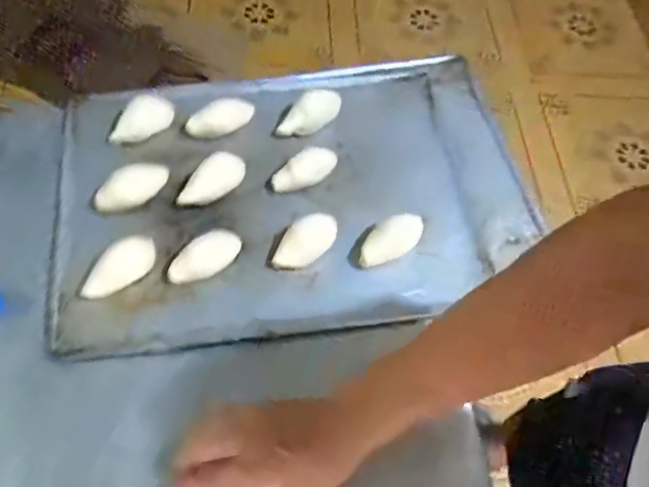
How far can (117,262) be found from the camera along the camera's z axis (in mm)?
541

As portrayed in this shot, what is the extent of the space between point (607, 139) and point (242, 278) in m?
1.601

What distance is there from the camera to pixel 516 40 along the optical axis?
1861 millimetres

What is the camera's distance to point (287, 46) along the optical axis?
190.1 cm

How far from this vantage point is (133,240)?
55.1 centimetres

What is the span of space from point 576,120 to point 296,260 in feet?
5.114

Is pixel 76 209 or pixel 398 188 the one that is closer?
pixel 76 209

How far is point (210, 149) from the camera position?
638 millimetres

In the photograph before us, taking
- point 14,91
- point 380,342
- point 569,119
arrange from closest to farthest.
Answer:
point 380,342, point 14,91, point 569,119

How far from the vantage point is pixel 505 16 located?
6.249 ft

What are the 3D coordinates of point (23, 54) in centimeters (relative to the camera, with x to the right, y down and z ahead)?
(-100.7, -63.1, 178.3)

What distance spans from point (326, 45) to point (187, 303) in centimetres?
159.3

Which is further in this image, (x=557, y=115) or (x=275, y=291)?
(x=557, y=115)

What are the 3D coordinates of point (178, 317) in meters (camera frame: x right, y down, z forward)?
(-0.146, 0.074, 0.539)

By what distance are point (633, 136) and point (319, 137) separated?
145.7 centimetres

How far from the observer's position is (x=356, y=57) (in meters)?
2.028

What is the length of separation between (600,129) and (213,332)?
5.430 feet

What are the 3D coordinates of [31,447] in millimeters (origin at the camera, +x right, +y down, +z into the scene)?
(-300, 209, 547)

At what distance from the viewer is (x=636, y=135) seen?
5.737ft

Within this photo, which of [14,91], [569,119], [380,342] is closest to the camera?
[380,342]

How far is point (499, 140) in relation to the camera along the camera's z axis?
2.240 feet

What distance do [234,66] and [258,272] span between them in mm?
1513

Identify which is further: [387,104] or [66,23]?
[66,23]
